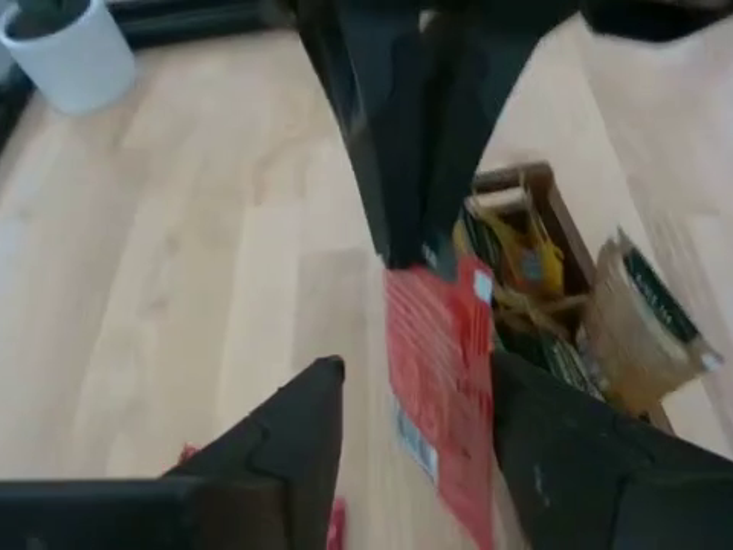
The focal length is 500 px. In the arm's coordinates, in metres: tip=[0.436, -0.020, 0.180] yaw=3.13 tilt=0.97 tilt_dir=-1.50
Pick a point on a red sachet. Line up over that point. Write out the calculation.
Red sachet: pixel (440, 326)
Spot straight below the gripper: (411, 382)
Error right in the image ≈ 0.007 m
Error up in the image ≈ 0.007 m
Image right, in the arm's axes = (cos(yaw), sin(yaw)) = (cos(3.13), sin(3.13)) = (-1.000, 0.012)
Image up, in the arm's axes = (-sin(yaw), cos(yaw)) = (-0.012, -1.000)
Move = error right × image right + error up × image up = 0.007 × (-1.000, 0.012) + 0.007 × (-0.012, -1.000) = (-0.007, -0.007) m
Target = tip + move = (0.436, -0.020) + (-0.007, -0.007) = (0.429, -0.027) m
Distance to move = √((-0.007)² + (-0.007)²) = 0.010 m
Lined up to begin with (within 0.02 m)? 0.010 < 0.02, so yes
